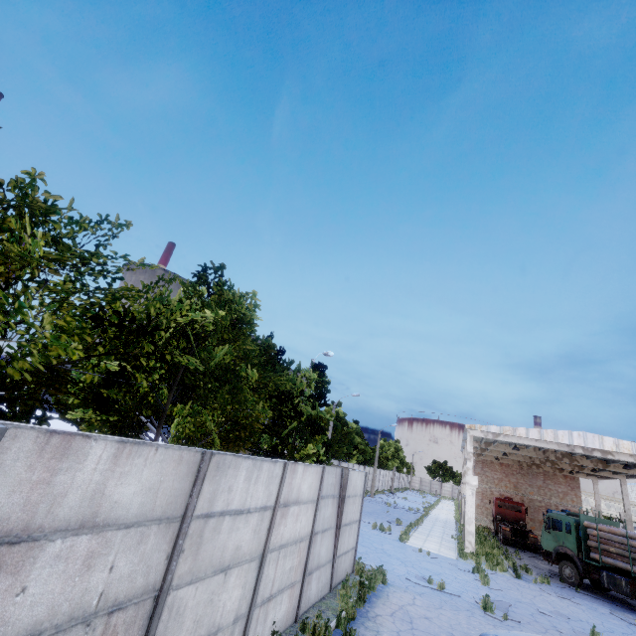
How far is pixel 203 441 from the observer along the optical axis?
6.34m

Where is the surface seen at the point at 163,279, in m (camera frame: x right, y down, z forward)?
(-3.76, -0.93, 7.74)

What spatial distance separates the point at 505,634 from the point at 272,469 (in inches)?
178

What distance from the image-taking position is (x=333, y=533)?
432 inches

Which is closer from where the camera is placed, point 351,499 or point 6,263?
point 6,263

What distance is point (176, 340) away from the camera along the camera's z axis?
7.46 m

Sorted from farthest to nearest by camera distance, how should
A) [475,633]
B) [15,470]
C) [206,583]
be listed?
[475,633] → [206,583] → [15,470]

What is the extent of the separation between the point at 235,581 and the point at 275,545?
1.51m

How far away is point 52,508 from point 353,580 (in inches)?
467

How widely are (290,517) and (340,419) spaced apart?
113 feet

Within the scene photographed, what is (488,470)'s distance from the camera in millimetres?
39281

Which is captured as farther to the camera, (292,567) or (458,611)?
(458,611)

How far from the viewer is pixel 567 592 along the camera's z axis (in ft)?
56.7

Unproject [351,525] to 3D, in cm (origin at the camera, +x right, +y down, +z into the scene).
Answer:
(130, 811, 1245)

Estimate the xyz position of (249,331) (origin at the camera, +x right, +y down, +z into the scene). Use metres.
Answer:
(-1.76, 0.35, 8.23)

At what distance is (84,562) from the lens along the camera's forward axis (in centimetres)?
347

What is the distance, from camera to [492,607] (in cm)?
1185

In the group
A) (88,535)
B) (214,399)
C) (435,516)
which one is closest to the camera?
(88,535)

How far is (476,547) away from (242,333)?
2588 centimetres

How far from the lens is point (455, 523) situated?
36.5 m

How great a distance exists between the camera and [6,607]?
9.43 ft

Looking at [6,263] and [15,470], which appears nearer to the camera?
[15,470]

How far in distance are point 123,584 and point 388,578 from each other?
13.0 meters
